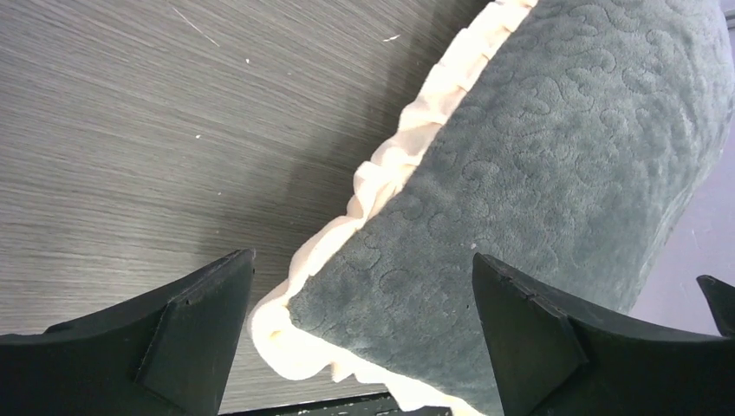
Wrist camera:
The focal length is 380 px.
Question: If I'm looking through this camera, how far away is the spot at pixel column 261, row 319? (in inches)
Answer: 8.9 in

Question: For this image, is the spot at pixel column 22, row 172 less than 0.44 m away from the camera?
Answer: yes

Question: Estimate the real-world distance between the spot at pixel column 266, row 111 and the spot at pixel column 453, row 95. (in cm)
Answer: 16.0 cm

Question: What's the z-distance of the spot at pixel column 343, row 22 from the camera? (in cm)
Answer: 33.9 cm

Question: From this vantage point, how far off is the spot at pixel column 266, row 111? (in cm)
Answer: 30.4 cm

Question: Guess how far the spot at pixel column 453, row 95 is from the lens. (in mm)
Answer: 325 mm

